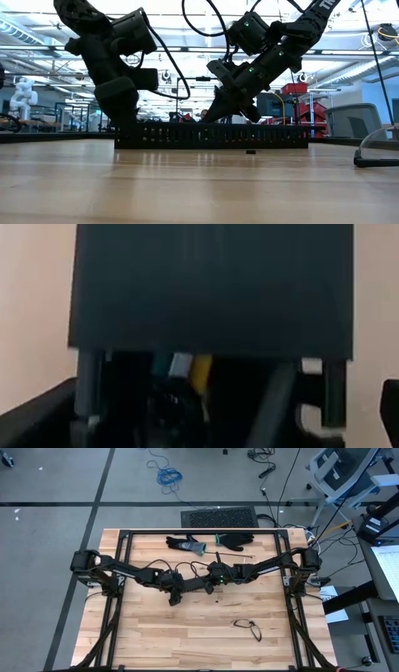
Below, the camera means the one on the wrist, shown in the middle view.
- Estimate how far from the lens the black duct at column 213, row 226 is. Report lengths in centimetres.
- ~7.4 cm.
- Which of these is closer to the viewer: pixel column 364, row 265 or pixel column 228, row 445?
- Pixel column 228, row 445.
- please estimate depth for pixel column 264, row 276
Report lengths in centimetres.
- ~7.3 cm.
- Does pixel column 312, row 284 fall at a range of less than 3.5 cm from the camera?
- No.
